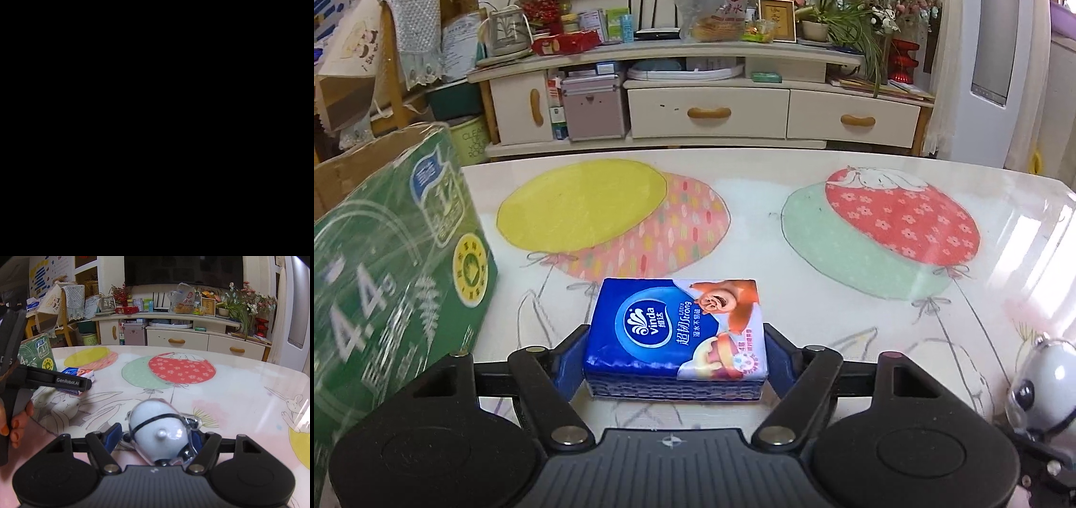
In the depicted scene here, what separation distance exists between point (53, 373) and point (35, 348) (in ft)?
0.581

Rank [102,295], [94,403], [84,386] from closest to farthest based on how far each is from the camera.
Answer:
[84,386] < [94,403] < [102,295]

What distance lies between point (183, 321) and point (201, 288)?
1.408 ft

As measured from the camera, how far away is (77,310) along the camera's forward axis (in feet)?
3.967

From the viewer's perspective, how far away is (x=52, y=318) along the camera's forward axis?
1.091 meters

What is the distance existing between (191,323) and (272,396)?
3.494 feet

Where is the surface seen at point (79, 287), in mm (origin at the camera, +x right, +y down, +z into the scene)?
(-830, -1145, 1107)

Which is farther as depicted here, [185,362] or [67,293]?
[67,293]

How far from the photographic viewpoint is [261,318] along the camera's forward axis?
3.098ft

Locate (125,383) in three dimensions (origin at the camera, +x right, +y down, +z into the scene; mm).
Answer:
(-49, -16, 241)

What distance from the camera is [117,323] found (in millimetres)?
1190

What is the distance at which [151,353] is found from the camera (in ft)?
1.106

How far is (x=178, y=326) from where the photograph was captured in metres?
1.080

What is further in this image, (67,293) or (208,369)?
(67,293)

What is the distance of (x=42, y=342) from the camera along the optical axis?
0.747 ft

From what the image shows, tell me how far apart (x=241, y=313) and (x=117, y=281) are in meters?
1.277

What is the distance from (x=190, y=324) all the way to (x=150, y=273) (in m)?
0.662

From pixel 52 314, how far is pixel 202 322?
1.445 metres

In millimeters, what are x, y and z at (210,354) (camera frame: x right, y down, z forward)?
(135, -93, 322)

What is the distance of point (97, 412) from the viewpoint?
18.5 cm

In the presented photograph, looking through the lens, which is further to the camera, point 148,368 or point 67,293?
point 67,293

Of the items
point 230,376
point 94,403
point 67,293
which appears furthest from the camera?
point 67,293

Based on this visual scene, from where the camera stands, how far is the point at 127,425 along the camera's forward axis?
16.6 centimetres
